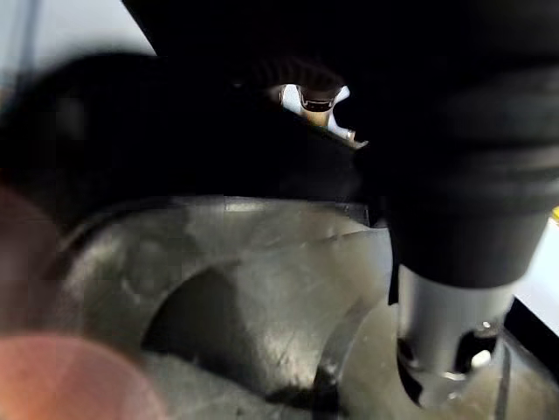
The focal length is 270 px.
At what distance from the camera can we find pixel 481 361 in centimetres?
7.9

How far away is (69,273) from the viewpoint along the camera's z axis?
13.5 cm

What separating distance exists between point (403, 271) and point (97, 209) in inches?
5.73

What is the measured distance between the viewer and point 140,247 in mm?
147

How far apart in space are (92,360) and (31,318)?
3.3cm

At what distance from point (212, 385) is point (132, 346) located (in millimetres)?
44

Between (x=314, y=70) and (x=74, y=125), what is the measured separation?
0.129m

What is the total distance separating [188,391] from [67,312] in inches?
2.74

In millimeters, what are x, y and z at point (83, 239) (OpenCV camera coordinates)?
(-101, 7, 137)

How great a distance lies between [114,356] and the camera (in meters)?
0.131

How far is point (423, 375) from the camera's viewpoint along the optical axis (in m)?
0.087

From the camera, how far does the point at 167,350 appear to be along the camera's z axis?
0.140 metres

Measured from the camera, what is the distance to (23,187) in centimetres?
12.6

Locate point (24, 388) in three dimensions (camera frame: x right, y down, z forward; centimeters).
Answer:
(-11.1, 6.9, 11.4)

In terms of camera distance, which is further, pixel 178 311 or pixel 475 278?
pixel 178 311

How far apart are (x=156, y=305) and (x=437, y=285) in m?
0.133

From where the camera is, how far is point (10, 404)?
0.366 ft

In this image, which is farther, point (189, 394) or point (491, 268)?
point (189, 394)

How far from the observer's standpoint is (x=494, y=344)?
0.251ft

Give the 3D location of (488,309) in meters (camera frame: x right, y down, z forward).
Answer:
(0.051, 0.021, 0.069)

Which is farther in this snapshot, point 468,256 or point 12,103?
point 12,103
